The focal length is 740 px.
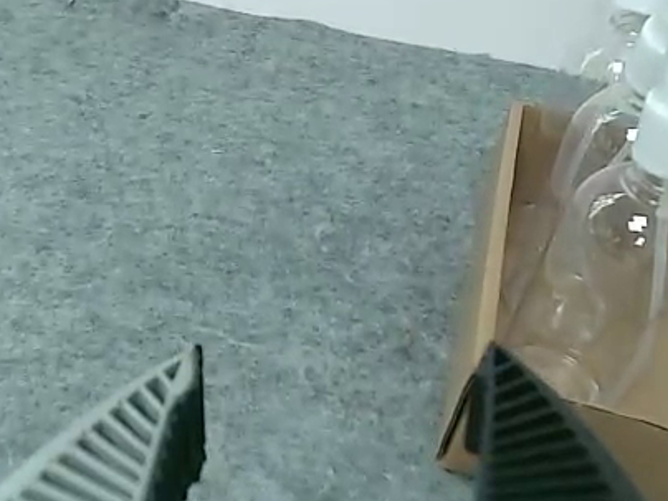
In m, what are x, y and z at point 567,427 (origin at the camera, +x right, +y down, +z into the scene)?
(0.031, 0.024, 0.103)

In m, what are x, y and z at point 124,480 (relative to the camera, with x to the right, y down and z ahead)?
(-0.026, 0.029, 0.092)

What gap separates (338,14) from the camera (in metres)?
0.559

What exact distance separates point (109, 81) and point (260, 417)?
261 millimetres

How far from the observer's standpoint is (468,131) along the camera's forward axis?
452mm

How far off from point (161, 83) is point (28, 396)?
0.790ft

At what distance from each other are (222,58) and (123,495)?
43.2 centimetres

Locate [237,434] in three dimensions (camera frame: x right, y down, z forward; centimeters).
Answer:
(-3.6, 6.8, 27.4)

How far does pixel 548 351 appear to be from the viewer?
30.3 cm

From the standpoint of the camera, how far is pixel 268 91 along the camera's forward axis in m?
0.462

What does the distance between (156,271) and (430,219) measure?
0.466ft

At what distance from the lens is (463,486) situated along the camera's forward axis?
0.887 ft

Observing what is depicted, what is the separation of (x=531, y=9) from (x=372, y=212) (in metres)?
0.233

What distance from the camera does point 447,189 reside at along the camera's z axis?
0.405 metres

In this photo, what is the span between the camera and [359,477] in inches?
10.48

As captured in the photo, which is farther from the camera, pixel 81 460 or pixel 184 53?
pixel 184 53

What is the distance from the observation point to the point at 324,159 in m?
0.415

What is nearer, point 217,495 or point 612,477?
point 612,477

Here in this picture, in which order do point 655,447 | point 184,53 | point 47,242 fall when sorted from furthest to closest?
1. point 184,53
2. point 47,242
3. point 655,447

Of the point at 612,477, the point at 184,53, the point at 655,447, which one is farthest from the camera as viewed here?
the point at 184,53

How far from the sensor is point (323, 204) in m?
0.385

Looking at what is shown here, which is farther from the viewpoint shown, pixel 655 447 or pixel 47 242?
pixel 47 242

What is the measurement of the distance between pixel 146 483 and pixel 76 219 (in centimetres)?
28.2
